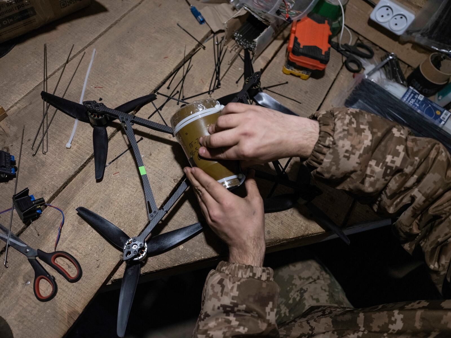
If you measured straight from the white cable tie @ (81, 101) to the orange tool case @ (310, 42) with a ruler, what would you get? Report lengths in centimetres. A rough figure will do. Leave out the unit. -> 49
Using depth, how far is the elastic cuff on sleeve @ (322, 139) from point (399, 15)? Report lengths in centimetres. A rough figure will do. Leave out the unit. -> 53
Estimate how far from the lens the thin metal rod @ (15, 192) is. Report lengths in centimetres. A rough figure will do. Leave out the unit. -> 69
